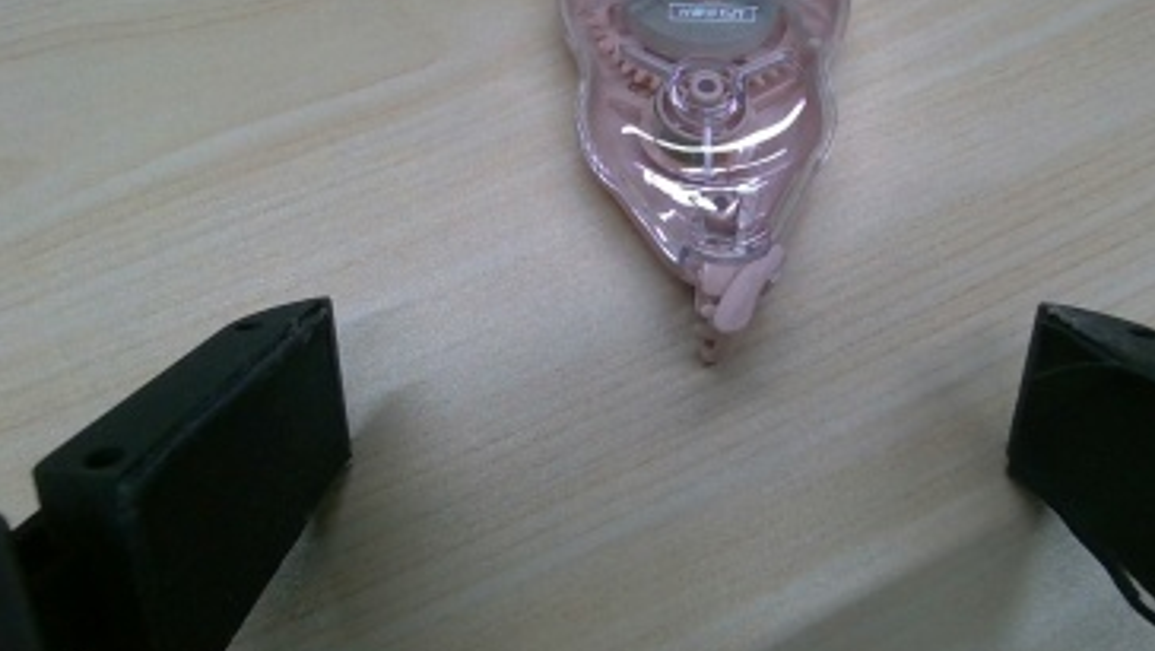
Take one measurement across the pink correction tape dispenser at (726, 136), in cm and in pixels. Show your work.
True span ~ 4.0 cm
Edges: (582, 136), (829, 136)
Apparent span = 829 - 582 = 247 px
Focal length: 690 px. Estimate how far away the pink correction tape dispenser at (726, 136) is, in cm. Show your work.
Distance from the camera = focal length * true span / apparent span = 690 * 4.0 / 247 = 11.2 cm
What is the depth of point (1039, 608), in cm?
8.9
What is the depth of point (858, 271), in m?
0.110
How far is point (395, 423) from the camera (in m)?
0.100
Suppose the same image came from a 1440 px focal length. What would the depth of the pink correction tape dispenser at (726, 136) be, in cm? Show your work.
Distance from the camera = focal length * true span / apparent span = 1440 * 4.0 / 247 = 23.3 cm
